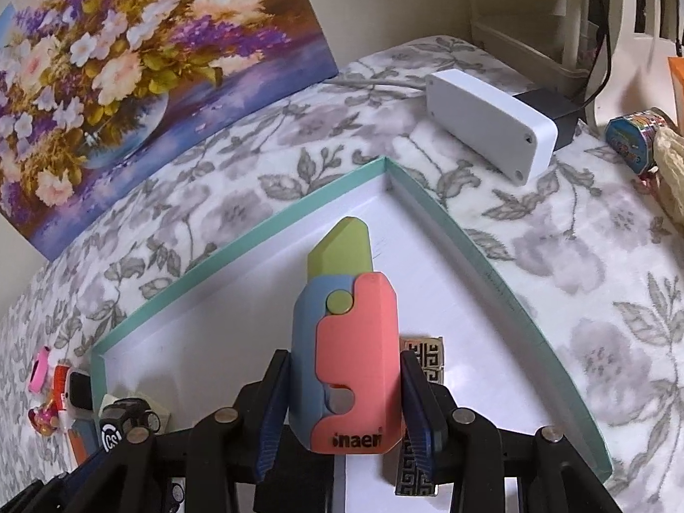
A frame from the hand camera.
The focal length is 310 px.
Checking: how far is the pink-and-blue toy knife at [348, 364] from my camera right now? around 10.3 centimeters
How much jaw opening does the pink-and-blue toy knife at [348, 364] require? around 4.0 centimeters
